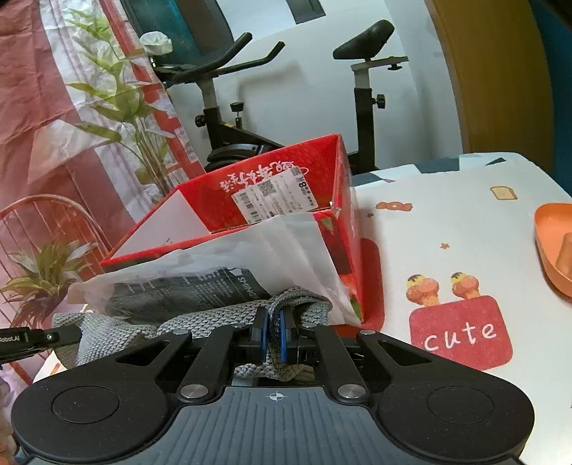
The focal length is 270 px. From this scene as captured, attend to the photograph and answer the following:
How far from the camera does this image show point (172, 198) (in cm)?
43.8

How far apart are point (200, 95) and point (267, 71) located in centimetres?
33.9

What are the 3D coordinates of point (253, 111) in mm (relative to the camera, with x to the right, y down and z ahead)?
(-100, -649, 1137)

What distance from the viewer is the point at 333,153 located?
1.171ft

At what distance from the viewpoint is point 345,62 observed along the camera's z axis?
889 millimetres

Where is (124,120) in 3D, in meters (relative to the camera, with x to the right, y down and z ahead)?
(-0.454, -0.391, 0.645)

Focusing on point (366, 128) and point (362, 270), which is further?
point (366, 128)

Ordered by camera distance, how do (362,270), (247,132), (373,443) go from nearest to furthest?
(373,443)
(362,270)
(247,132)

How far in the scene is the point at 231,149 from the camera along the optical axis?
987 millimetres

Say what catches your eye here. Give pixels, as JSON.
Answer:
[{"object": "packet", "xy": [200, 290]}, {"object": "orange dish", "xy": [554, 243]}]

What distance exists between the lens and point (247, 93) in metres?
1.093

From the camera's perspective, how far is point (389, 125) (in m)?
1.008

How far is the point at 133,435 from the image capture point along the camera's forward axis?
0.041m

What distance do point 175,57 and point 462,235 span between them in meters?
1.564

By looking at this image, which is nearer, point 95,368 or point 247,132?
point 95,368

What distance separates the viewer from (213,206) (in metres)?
0.461

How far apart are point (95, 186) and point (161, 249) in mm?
510

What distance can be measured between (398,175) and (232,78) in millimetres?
1001
